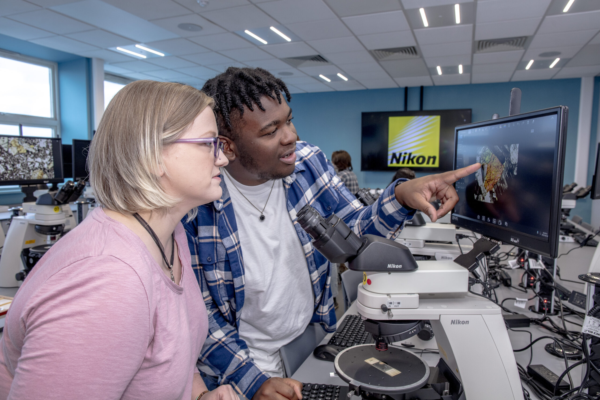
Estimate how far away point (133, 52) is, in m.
4.854
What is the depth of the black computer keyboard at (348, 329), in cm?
127.8
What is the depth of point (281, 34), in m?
3.984
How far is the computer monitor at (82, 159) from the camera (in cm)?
329.9
